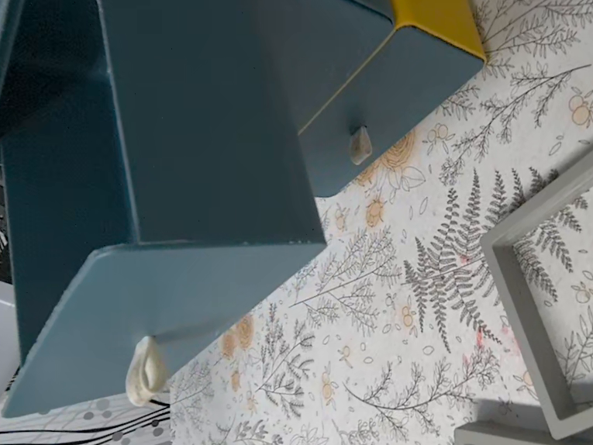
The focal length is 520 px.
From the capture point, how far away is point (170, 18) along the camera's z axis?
194mm

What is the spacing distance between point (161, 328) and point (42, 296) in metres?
0.123

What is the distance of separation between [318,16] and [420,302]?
7.38 inches

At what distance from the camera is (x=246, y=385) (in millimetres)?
566

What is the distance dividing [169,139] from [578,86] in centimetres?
20.5

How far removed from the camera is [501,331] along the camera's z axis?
0.289 m

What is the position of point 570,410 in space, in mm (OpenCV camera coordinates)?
(138, 91, 239)

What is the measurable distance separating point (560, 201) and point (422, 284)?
0.127 meters

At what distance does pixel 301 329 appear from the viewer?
19.06 inches

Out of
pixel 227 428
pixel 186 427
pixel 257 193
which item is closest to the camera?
pixel 257 193

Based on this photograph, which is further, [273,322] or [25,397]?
[273,322]

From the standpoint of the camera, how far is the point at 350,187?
42.9 centimetres

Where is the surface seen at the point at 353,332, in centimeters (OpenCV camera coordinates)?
(4.8, 8.2, 41.6)

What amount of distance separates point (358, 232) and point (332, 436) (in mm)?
156

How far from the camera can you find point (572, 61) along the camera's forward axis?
10.04 inches

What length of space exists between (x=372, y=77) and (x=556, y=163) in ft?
0.380

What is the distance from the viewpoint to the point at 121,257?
15.7 centimetres

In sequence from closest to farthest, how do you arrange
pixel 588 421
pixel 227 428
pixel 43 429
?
pixel 588 421 → pixel 227 428 → pixel 43 429

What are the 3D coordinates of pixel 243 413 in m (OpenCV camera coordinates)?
(-0.046, 0.182, 0.571)

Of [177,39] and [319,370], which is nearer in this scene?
[177,39]

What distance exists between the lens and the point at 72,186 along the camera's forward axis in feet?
1.157

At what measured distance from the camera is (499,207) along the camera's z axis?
0.295m

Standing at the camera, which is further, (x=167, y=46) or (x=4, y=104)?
(x=4, y=104)
